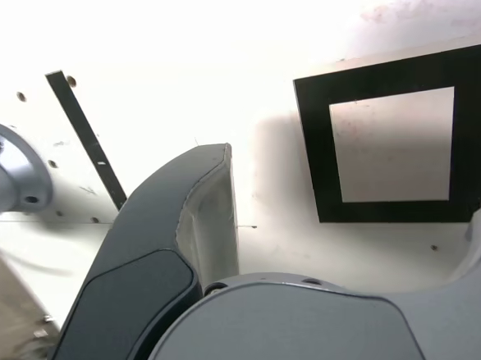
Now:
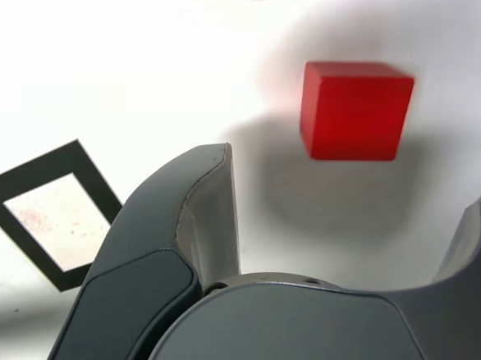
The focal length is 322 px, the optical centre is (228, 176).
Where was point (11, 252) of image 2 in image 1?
[295, 164]
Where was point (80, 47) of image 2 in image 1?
out of view
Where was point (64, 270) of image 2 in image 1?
[344, 200]
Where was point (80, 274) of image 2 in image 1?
[360, 210]
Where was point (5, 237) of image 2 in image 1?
[300, 146]
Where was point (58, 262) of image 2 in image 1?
[344, 189]
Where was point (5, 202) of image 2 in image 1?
[331, 105]
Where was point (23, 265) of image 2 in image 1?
[298, 182]
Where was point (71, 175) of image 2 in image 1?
[451, 89]
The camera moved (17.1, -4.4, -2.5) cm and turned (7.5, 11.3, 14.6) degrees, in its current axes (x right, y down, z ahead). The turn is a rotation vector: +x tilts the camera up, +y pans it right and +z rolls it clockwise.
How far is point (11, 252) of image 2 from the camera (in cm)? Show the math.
Match in image 1: (295, 164)
Lens distortion: small
Corrected for the turn = (295, 164) rotated by (-7.5, -11.3, -14.6) degrees = (231, 198)
Disparity in x = 231 - 11 = 220 px
Pixels from centre = 231 - 228 = 3 px
Depth = (focal length · move right - pixels from centre · move ahead) / disparity = (322 · 17.1 - 3 · (-2.5)) / 220 = (5506.2 - (-7.5)) / 220 = 5513.7 / 220 = 25.1 cm
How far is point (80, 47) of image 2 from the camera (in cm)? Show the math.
Match in image 1: out of view, so can't triangulate
Depth by eye ≈ 17.3 cm
